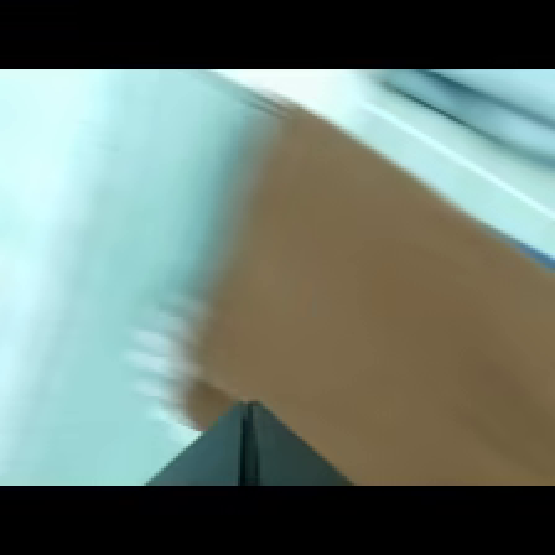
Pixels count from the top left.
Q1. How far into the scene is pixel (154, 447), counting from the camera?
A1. around 46.0 cm

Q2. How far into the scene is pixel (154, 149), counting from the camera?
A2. around 42.2 cm

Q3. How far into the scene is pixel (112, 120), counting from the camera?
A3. around 42.9 cm

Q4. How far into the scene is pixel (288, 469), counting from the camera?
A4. around 13.8 cm

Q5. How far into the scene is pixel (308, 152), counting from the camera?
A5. around 35.9 cm

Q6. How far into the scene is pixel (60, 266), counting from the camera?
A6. around 45.8 cm

